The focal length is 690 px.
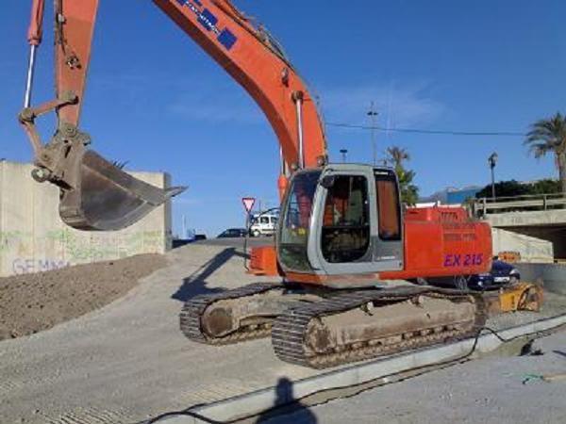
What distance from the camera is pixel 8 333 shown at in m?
12.6

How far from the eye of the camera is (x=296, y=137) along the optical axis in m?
11.0

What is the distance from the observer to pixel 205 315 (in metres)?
10.0

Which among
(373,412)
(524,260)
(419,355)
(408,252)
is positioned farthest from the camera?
(524,260)

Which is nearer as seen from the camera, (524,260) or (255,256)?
(255,256)

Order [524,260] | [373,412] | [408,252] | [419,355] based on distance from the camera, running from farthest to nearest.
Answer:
1. [524,260]
2. [408,252]
3. [419,355]
4. [373,412]

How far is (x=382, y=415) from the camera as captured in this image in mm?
6309

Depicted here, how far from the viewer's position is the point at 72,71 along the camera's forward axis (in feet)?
27.9

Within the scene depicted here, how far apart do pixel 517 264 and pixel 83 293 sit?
40.8 ft

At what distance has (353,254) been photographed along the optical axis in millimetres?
9664

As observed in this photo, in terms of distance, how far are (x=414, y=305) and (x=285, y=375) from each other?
103 inches

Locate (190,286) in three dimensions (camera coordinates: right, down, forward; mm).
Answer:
(-2496, 2015, 18516)

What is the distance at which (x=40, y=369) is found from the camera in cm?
912

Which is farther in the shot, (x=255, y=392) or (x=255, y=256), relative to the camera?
(x=255, y=256)

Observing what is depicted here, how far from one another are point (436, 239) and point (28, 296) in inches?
417

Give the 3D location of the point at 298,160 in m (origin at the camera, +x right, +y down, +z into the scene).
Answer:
(0.25, -0.81, 10.91)

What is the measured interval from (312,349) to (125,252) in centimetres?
1555

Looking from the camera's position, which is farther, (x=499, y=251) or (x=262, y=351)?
(x=499, y=251)

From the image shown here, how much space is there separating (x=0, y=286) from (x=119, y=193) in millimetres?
11403

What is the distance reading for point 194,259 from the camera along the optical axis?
2284cm

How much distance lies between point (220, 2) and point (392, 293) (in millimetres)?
5258

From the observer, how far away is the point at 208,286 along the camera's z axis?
18.6 m

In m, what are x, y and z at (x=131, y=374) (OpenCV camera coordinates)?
(-1.89, 2.03, 8.59)
